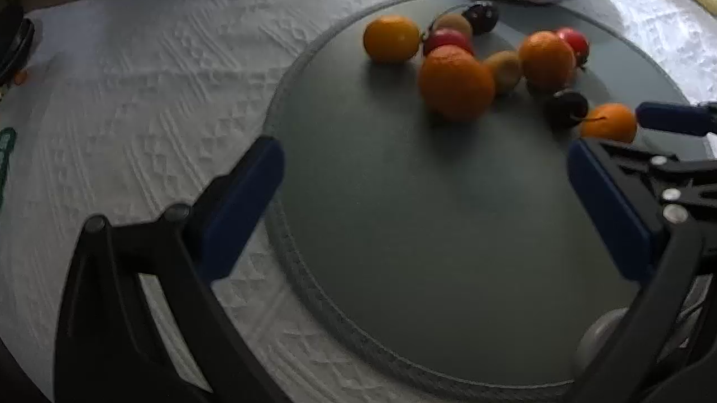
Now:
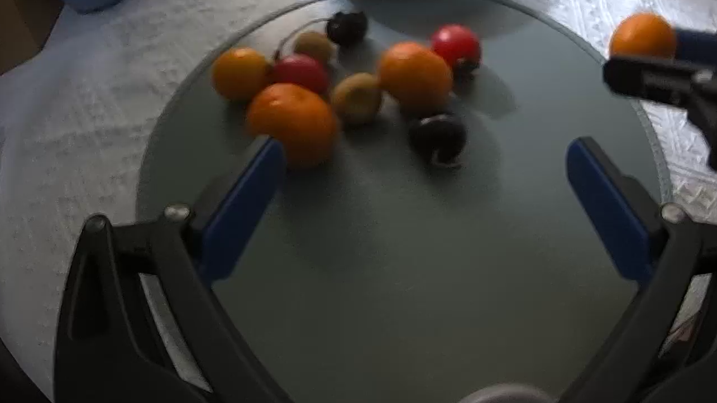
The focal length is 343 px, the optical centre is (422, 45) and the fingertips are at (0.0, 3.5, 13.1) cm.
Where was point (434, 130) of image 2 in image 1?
[570, 100]
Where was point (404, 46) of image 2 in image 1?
[540, 34]
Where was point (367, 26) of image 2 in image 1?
[497, 19]
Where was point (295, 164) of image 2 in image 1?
[456, 117]
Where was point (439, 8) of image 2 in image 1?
[542, 17]
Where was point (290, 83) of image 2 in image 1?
[458, 46]
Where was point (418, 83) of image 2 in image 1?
[556, 63]
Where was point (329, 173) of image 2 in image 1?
[473, 131]
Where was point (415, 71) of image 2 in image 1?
[555, 53]
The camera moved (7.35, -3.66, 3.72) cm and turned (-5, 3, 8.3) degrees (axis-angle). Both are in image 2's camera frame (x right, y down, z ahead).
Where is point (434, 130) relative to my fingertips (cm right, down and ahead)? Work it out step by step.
In image 1: (570, 100)
Lens distortion: too large to triangulate
Depth by eye ≈ 15.6 cm
Right of the camera = (x - centre x) · depth / focal length = (434 - 422) · 15.6 / 343 = 0.5 cm
Down from the camera = (y - centre y) · depth / focal length = (130 - 45) · 15.6 / 343 = 3.9 cm
Offset = (right, down, depth) - fingertips = (0.5, 3.9, 15.6) - (0.0, 3.5, 13.1) = (0.5, 0.4, 2.5) cm
Would closing now pinch that exact spot? no
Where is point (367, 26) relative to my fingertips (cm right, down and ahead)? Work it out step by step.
In image 1: (497, 19)
Lens distortion: small
Corrected for the turn = (497, 19) rotated by (5, -3, -8.3) degrees = (472, -20)
Disparity in x = 472 - 367 = 105 px
Pixels from centre = 472 - 422 = 50 px
Depth = (focal length · move right - pixels from centre · move ahead) / disparity = (343 · 7.35 - 50 · 3.72) / 105 = (2521.05 - 186) / 105 = 2335.05 / 105 = 22.2 cm
Right of the camera = (x - centre x) · depth / focal length = (367 - 422) · 22.2 / 343 = -3.6 cm
Down from the camera = (y - centre y) · depth / focal length = (26 - 45) · 22.2 / 343 = -1.2 cm
Offset = (right, down, depth) - fingertips = (-3.6, -1.2, 22.2) - (0.0, 3.5, 13.1) = (-3.6, -4.7, 9.1) cm
Would closing now pinch that exact spot? no
